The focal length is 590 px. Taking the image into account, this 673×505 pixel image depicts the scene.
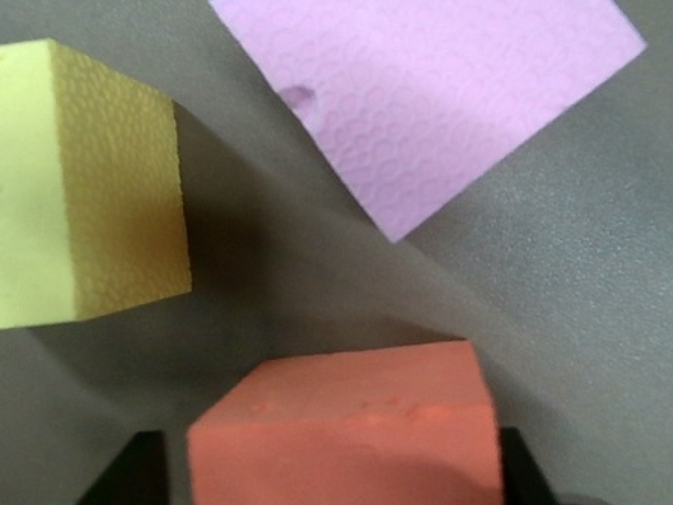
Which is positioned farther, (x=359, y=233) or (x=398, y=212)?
(x=359, y=233)

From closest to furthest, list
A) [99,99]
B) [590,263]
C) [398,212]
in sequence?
[398,212] → [99,99] → [590,263]

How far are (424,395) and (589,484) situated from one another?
0.261ft

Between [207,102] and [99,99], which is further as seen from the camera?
[207,102]

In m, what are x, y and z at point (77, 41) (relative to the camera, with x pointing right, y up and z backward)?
(-0.080, 0.066, -0.182)

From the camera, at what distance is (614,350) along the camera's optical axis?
16.4 centimetres

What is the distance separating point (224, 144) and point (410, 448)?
106mm

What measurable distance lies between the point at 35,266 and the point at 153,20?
9.2 cm

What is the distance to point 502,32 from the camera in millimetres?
105

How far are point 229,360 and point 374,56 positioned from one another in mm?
107

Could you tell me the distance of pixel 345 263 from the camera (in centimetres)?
17.4

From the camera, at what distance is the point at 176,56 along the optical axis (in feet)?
0.584

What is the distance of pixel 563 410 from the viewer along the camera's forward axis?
0.167m

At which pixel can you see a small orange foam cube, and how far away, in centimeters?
[345, 466], 11.6 centimeters

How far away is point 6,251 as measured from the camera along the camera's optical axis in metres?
0.125

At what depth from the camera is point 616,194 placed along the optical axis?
161 mm

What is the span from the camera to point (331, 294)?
0.175 m

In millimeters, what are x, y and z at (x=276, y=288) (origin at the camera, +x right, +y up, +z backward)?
(-18, -10, -177)
